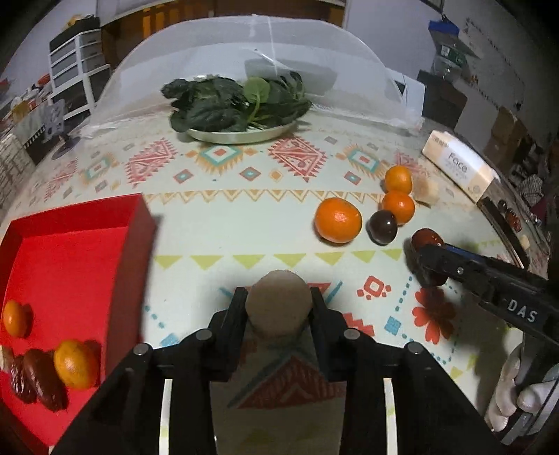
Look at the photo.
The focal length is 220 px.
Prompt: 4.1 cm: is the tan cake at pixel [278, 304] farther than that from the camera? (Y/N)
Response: Y.

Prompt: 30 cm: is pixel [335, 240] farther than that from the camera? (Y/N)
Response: N.

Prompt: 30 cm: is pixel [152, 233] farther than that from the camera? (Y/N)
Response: N.

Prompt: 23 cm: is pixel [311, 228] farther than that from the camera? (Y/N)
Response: N.

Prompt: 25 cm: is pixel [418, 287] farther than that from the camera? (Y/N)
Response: N.

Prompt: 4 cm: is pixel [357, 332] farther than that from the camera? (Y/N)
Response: Y.

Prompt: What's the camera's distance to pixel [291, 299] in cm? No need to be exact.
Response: 10

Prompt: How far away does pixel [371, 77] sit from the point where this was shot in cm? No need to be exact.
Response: 31

